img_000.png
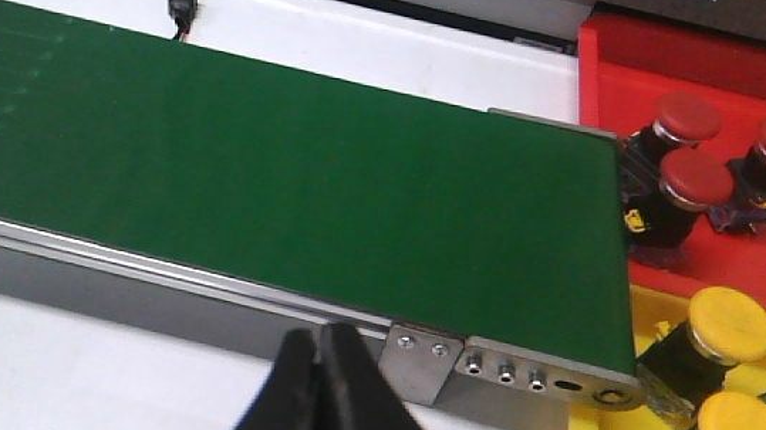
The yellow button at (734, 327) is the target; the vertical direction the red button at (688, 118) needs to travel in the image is down.
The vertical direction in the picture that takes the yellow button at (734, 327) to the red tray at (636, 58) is up.
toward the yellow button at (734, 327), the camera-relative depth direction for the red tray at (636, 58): closer
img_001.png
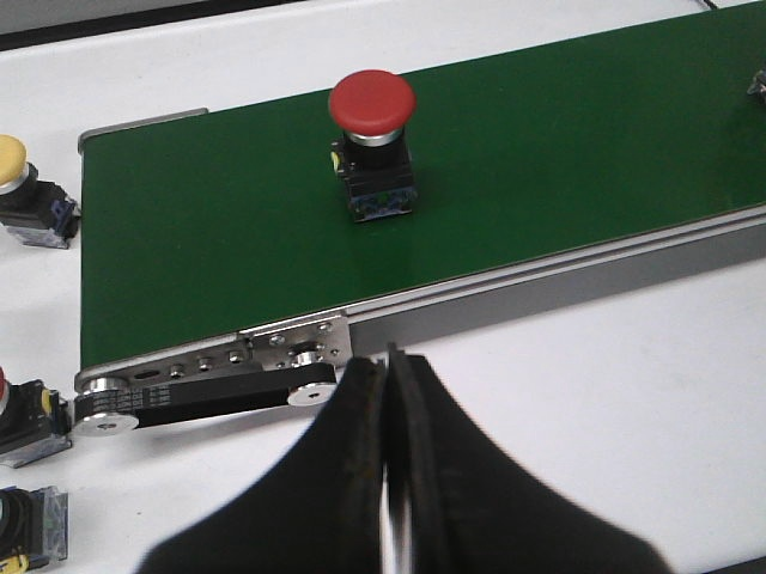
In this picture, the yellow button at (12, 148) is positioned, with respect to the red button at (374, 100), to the left.
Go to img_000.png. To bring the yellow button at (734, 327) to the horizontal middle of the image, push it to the left.
